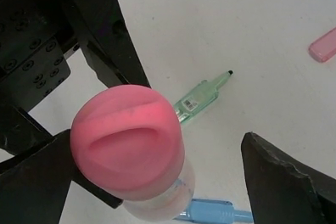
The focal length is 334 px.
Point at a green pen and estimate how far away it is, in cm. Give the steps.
Position in the image: (198, 97)
Endpoints: (196, 86), (211, 103)
Size in pixels = sqrt((211 - 196)^2 + (103 - 86)^2) = 23 px
Real size: about 2.6 cm
Distance from the camera = focal length * real size / size in pixels = 334 * 2.6 / 23 = 37.8 cm
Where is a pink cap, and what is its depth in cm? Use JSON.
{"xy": [129, 148], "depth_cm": 11.9}
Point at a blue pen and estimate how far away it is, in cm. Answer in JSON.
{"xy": [215, 213], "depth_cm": 34.7}
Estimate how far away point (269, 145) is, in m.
0.126
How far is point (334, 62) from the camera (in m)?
0.402
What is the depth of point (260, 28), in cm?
43.3
